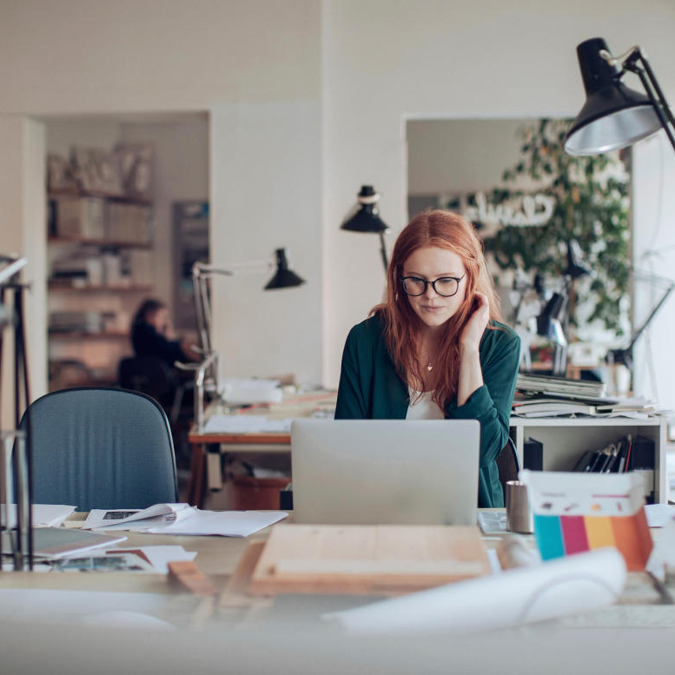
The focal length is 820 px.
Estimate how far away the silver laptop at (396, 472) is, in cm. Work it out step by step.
Opposite edges: (291, 471), (479, 473)
Physical size ≈ 33.5 cm
Apparent size = √((479 − 291)² + (473 − 471)²) = 188 px
Depth = focal length × physical size / apparent size = 820 × 33.5 / 188 = 146.1 cm
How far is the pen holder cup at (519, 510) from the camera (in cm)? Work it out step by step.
Opposite edges: (517, 480), (520, 534)
Physical size ≈ 11.1 cm
Apparent size = √((520 − 517)² + (534 − 480)²) = 54 px
Depth = focal length × physical size / apparent size = 820 × 11.1 / 54 = 168.6 cm
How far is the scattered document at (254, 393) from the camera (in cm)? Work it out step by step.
Opposite edges: (218, 391), (283, 391)
Physical size ≈ 28.7 cm
Apparent size = 283 − 218 = 65 px
Depth = focal length × physical size / apparent size = 820 × 28.7 / 65 = 362.1 cm
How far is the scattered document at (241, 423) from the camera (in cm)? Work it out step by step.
Opposite edges: (203, 424), (291, 423)
Physical size ≈ 34.4 cm
Apparent size = √((291 − 203)² + (424 − 423)²) = 88 px
Depth = focal length × physical size / apparent size = 820 × 34.4 / 88 = 320.5 cm
